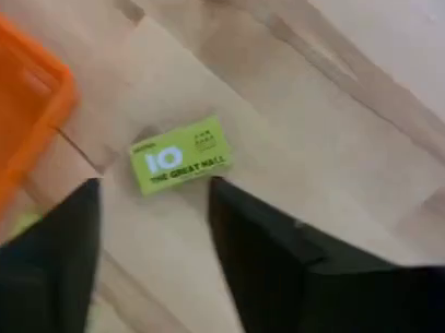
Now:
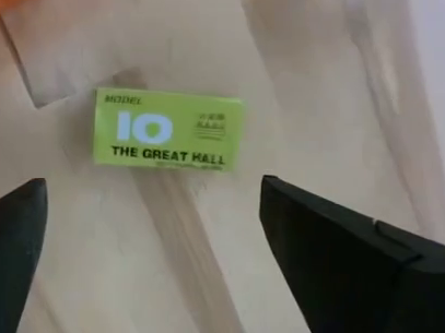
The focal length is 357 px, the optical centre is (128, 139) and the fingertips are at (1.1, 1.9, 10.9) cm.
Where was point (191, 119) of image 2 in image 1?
[190, 141]
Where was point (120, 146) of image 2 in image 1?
[155, 177]
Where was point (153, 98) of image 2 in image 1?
[161, 139]
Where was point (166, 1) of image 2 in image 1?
[148, 77]
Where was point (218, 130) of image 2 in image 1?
[210, 140]
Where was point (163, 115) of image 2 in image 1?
[172, 146]
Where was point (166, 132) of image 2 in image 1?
[179, 156]
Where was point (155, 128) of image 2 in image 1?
[171, 156]
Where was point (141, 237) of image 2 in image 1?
[201, 233]
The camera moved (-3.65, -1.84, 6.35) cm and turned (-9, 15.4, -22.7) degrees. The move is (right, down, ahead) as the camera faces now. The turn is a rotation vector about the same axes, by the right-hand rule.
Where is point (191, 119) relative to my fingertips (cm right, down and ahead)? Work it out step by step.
In image 1: (190, 141)
Lens distortion: small
Corrected for the turn = (190, 141) rotated by (9, -15.4, 22.7) degrees = (101, 91)
Disparity in x = 101 − 191 = -90 px
Pixels from centre = 101 − 128 = -27 px
Depth = (focal length × move right − pixels from centre × move ahead) / disparity = (357 × (-3.65) − (-27) × 6.35) / (-90) = (-1303.05 − (-171.45)) / (-90) = -1131.6 / (-90) = 12.6 cm
Right of the camera = (x − centre x) × depth / focal length = (191 − 128) × 12.6 / 357 = 2.2 cm
Down from the camera = (y − centre y) × depth / focal length = (119 − 139) × 12.6 / 357 = -0.7 cm
From the fingertips = (right, down, depth) − fingertips = (2.2, -0.7, 12.6) − (1.1, 1.9, 10.9) = (1.1, -2.6, 1.7) cm
Between the fingers? no
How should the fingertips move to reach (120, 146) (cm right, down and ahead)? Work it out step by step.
In image 1: (155, 177)
Lens distortion: small
Corrected for the turn = (155, 177) rotated by (9, -15.4, 22.7) degrees = (55, 111)
Disparity in x = 55 − 120 = -65 px
Pixels from centre = 55 − 128 = -73 px
Depth = (focal length × move right − pixels from centre × move ahead) / disparity = (357 × (-3.65) − (-73) × 6.35) / (-65) = (-1303.05 − (-463.55)) / (-65) = -839.5 / (-65) = 12.9 cm
Right of the camera = (x − centre x) × depth / focal length = (120 − 128) × 12.9 / 357 = -0.3 cm
Down from the camera = (y − centre y) × depth / focal length = (146 − 139) × 12.9 / 357 = 0.3 cm
From the fingertips = (right, down, depth) − fingertips = (-0.3, 0.3, 12.9) − (1.1, 1.9, 10.9) = (-1.4, -1.6, 2.0) cm
Between the fingers? no
